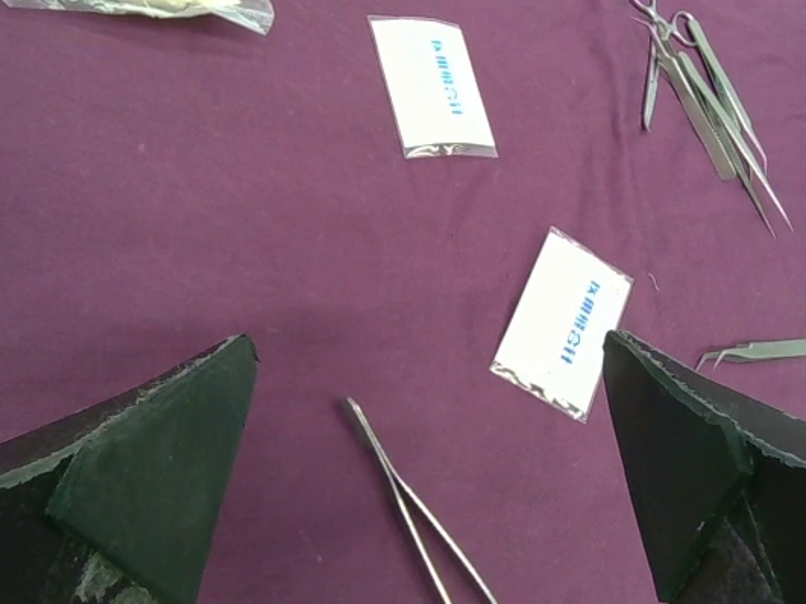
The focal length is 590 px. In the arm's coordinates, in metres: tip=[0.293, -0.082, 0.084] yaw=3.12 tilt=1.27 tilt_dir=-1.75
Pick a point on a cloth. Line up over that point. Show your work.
Cloth: pixel (184, 185)
Where the gripper would land: (343, 383)
Error right in the image ~ -0.062 m
Error up in the image ~ 0.062 m
Image right, in the arm's axes = (cos(yaw), sin(yaw)) = (cos(3.12), sin(3.12)) = (-1.000, 0.022)
Image up, in the arm's axes = (-sin(yaw), cos(yaw)) = (-0.022, -1.000)
Move = error right * image right + error up * image up = -0.062 * (-1.000, 0.022) + 0.062 * (-0.022, -1.000) = (0.061, -0.063) m
Goal = tip + move = (0.293, -0.082) + (0.061, -0.063) = (0.354, -0.145) m
Distance to move = sqrt(0.061**2 + (-0.063)**2) = 0.088 m
Lined up already (within 0.02 m)? 0.088 >= 0.02, so no
